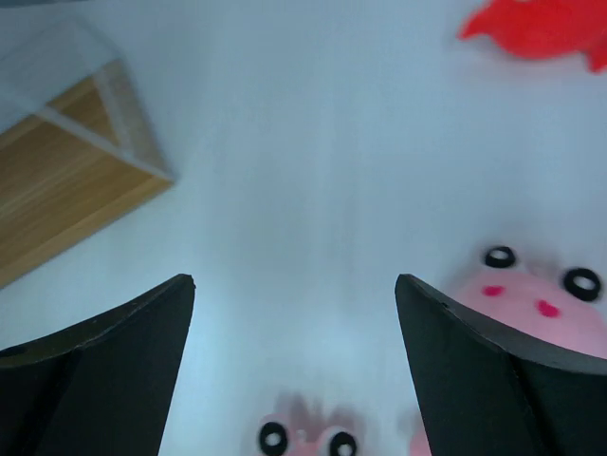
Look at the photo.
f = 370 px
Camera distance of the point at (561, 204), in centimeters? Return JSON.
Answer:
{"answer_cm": 35.1}
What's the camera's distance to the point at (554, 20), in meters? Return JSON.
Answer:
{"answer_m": 0.326}
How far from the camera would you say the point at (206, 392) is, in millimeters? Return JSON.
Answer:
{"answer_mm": 398}
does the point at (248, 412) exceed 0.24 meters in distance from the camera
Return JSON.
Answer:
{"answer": true}
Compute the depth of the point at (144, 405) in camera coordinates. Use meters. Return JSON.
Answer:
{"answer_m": 0.101}
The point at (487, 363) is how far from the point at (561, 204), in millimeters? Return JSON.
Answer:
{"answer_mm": 348}
